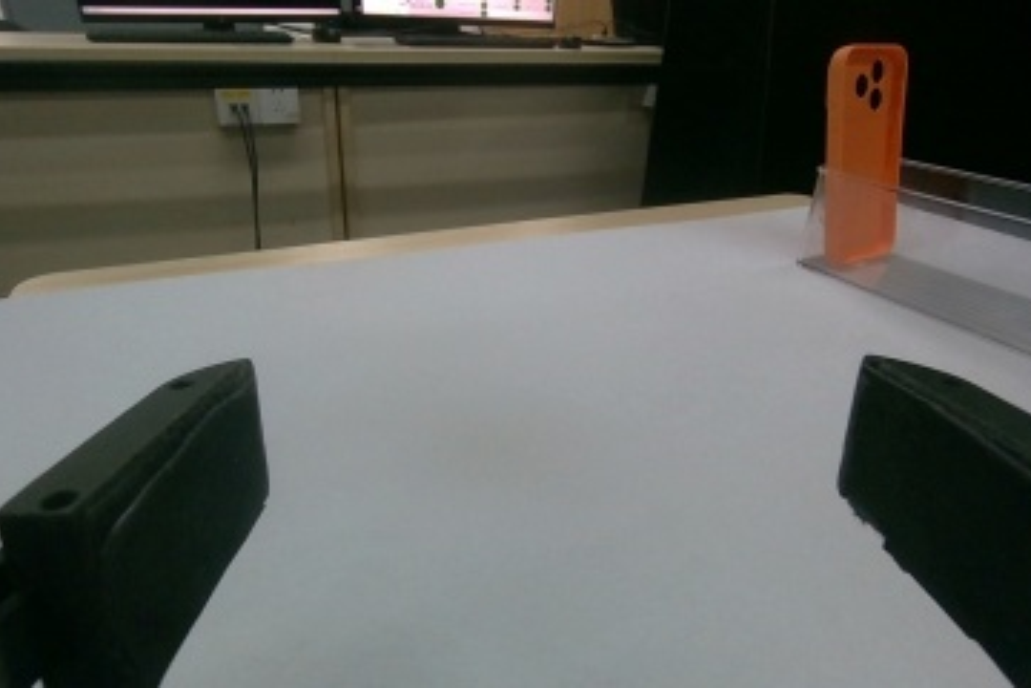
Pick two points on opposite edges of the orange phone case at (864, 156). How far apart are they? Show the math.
Real span ≈ 15.5 cm
Edges: (862, 260), (868, 45)
Apparent span = √((868 − 862)² + (260 − 45)²) = 215 px
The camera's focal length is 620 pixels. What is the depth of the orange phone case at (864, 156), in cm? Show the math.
Distance = focal length × real span / apparent span = 620 × 15.5 / 215 = 44.7 cm
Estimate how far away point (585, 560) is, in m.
0.212
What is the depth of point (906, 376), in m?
0.084
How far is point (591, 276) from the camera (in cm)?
44.1
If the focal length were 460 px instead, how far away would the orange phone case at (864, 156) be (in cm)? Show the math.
Distance = focal length × real span / apparent span = 460 × 15.5 / 215 = 33.2 cm
